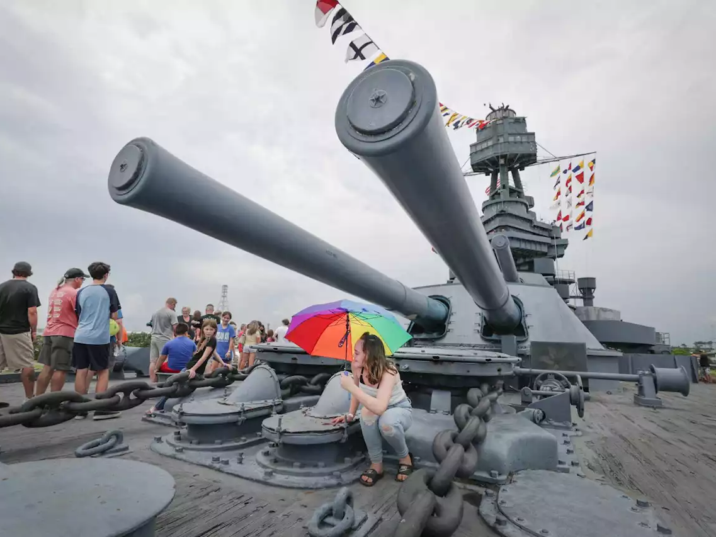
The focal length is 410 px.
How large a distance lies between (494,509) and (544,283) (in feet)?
18.6

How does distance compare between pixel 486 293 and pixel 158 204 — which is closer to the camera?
pixel 158 204

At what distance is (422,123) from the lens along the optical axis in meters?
1.07

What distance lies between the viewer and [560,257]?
12.6 meters

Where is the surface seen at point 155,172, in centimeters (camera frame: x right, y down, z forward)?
(-62, -29, 126)

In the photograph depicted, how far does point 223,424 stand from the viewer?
2.46m

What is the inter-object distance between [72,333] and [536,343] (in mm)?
4292

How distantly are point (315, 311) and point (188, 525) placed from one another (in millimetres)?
1449

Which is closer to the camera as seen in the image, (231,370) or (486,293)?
(486,293)

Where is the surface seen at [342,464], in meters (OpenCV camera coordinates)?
(-0.08, 1.02, 2.17)

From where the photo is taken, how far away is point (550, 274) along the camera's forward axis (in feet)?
35.1

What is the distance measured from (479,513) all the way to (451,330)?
147 inches

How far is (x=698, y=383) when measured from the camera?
9.67 m

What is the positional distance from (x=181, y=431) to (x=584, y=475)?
2.34 m

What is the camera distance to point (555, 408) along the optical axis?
3.31 m

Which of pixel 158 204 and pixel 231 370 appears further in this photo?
pixel 231 370

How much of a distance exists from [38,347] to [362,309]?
6.33m

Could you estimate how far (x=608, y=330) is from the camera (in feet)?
35.5

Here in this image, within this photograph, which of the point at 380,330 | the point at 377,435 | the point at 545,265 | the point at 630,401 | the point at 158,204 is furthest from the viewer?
the point at 545,265

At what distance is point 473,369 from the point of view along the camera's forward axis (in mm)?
2819

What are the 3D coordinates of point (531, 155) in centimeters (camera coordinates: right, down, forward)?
(517, -337, 1246)

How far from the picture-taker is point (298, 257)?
1.91m

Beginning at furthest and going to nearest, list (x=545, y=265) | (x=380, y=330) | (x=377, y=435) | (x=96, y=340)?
(x=545, y=265), (x=96, y=340), (x=380, y=330), (x=377, y=435)
